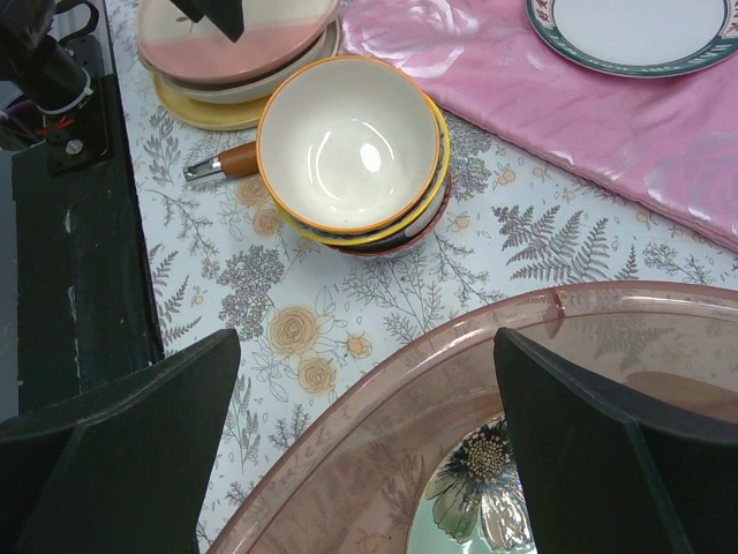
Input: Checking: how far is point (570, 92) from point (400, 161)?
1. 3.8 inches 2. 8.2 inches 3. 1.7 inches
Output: 2
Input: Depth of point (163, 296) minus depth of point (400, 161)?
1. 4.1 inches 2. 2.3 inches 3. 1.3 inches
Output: 1
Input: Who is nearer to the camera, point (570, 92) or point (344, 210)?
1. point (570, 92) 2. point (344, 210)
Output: 2
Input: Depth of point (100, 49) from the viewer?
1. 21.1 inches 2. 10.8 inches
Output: 1
